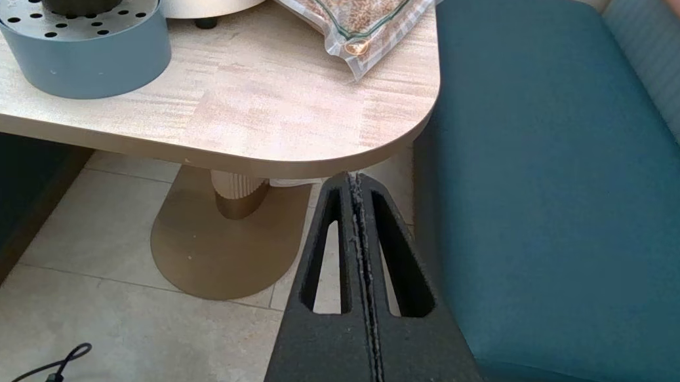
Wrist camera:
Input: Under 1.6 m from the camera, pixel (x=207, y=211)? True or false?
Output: true
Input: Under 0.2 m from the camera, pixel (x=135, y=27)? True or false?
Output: false
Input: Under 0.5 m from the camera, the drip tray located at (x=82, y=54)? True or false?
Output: true
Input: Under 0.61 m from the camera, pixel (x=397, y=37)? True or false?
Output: true
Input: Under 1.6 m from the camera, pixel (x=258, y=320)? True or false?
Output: true
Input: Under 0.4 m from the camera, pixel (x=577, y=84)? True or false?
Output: false
